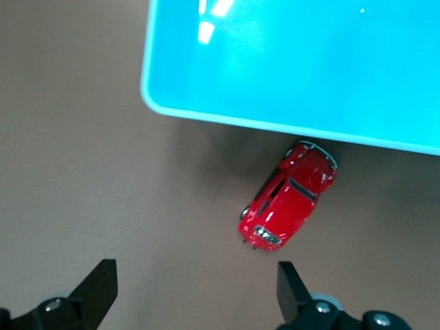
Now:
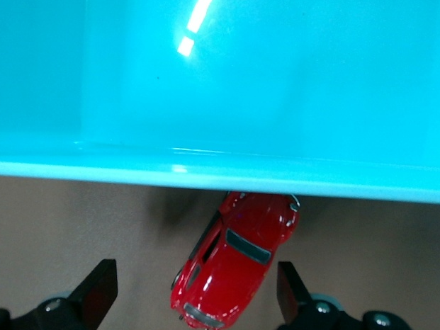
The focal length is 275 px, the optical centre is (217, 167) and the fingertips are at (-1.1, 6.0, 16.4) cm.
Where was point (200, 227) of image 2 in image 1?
[262, 180]
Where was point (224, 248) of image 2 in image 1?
[287, 189]
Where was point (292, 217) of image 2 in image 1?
[332, 174]
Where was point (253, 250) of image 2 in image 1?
[306, 192]
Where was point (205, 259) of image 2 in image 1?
[273, 196]
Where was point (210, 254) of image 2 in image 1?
[277, 192]
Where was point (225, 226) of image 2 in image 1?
[288, 175]
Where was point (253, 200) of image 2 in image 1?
[307, 160]
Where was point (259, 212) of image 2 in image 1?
[311, 168]
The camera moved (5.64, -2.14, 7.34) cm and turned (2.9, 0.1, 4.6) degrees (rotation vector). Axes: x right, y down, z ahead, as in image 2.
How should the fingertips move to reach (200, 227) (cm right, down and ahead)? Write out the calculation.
Match in image 1: (262, 180)
Lens distortion: small
Without the rotation = (262, 180) rotated by (-2.9, -0.1, -4.6) degrees = (263, 190)
Parallax in x = 263 - 200 = 63 px
Pixels from centre = 263 - 217 = 46 px
Depth = (focal length * move right - pixels from centre * move ahead) / parallax = (275 * 5.64 - 46 * 7.34) / 63 = (1551 - 337.64) / 63 = 1213.36 / 63 = 19.3 cm
Right of the camera = (x - centre x) * depth / focal length = (200 - 217) * 19.3 / 275 = -1.2 cm
Down from the camera = (y - centre y) * depth / focal length = (227 - 167) * 19.3 / 275 = 4.2 cm
From the fingertips = (right, down, depth) - fingertips = (-1.2, 4.2, 19.3) - (-1.1, 6.0, 16.4) = (-0.1, -1.8, 2.9) cm
Between the fingers? no
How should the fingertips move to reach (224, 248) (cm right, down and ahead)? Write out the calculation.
Match in image 1: (287, 189)
Lens distortion: small
Without the rotation = (287, 189) rotated by (-2.9, -0.1, -4.6) degrees = (289, 197)
Parallax in x = 289 - 224 = 65 px
Pixels from centre = 289 - 217 = 72 px
Depth = (focal length * move right - pixels from centre * move ahead) / parallax = (275 * 5.64 - 72 * 7.34) / 65 = (1551 - 528.48) / 65 = 1022.52 / 65 = 15.7 cm
Right of the camera = (x - centre x) * depth / focal length = (224 - 217) * 15.7 / 275 = 0.4 cm
Down from the camera = (y - centre y) * depth / focal length = (248 - 167) * 15.7 / 275 = 4.6 cm
From the fingertips = (right, down, depth) - fingertips = (0.4, 4.6, 15.7) - (-1.1, 6.0, 16.4) = (1.5, -1.4, -0.7) cm
Between the fingers? maybe
